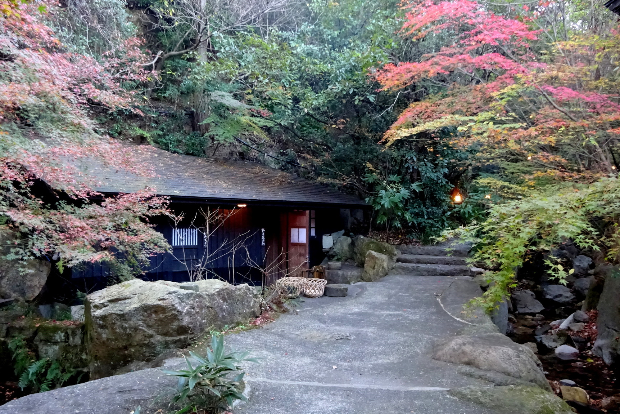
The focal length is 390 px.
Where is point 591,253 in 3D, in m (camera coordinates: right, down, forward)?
(8.00, 1.33, 11.06)

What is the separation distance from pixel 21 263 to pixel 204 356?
4.00 meters

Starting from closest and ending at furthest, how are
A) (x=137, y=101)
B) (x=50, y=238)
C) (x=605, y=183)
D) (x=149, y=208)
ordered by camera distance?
1. (x=605, y=183)
2. (x=50, y=238)
3. (x=149, y=208)
4. (x=137, y=101)

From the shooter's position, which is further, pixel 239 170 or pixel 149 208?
pixel 239 170

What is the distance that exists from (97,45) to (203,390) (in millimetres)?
11706

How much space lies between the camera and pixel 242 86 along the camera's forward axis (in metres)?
13.3

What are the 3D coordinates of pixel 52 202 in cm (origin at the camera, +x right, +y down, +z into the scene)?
(-507, -8, 777)

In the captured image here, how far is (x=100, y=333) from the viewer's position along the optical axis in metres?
5.22

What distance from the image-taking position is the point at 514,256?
4374mm

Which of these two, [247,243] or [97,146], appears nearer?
[97,146]

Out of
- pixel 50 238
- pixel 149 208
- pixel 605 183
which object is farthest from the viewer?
pixel 149 208

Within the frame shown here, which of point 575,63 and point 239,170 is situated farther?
point 239,170

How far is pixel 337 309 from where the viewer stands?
7544 millimetres

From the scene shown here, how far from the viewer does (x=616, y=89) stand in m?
6.02

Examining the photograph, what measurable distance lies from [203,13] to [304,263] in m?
8.84

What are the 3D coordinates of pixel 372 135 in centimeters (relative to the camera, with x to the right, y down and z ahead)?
(187, -214, 1178)

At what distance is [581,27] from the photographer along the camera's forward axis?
7490 millimetres

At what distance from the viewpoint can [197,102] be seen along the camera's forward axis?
563 inches

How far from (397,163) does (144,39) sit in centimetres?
873

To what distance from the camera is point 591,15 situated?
683 centimetres

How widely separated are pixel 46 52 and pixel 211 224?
5.06 m

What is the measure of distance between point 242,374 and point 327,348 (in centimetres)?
218

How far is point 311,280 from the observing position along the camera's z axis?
883cm
